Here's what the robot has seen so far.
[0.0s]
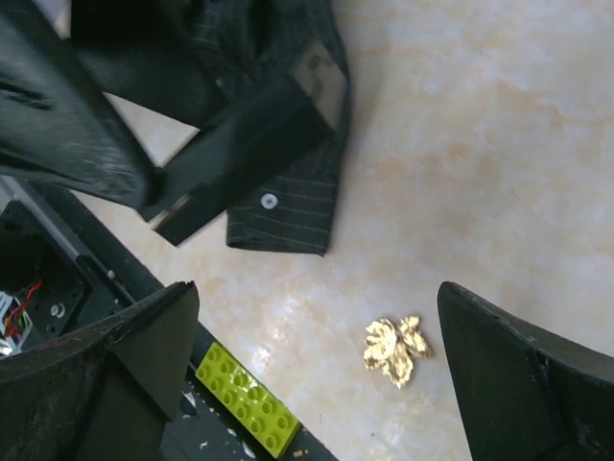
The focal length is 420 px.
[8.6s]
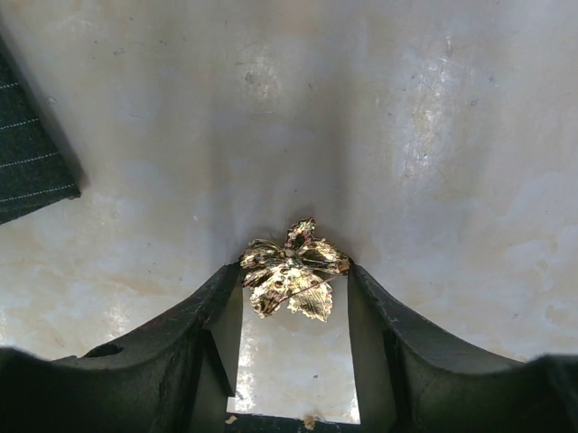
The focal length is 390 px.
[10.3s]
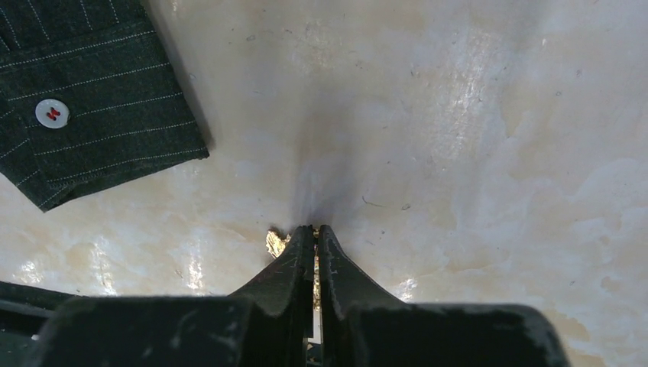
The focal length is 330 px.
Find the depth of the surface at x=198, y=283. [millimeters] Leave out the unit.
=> 176
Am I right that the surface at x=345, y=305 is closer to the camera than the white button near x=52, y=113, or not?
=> Yes.
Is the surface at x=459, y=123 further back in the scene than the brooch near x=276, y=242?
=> No.
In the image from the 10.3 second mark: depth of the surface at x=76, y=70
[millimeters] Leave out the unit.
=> 124
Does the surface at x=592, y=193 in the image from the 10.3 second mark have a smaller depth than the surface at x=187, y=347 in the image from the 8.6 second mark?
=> No.
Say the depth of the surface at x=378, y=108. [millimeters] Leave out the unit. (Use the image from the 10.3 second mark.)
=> 127
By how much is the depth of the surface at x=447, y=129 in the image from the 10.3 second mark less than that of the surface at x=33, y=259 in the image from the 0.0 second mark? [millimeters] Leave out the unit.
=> 305
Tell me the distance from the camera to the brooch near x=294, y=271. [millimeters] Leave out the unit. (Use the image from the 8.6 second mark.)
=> 143
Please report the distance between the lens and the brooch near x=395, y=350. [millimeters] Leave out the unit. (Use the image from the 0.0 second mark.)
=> 255
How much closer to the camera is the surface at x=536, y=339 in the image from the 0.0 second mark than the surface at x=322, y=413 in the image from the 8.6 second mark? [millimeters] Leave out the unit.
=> 90
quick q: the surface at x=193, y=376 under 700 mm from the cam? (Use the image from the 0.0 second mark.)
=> Yes.
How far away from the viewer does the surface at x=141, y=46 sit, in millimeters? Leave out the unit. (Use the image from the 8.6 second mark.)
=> 122
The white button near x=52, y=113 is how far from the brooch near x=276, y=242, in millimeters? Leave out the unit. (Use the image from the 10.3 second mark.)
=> 105
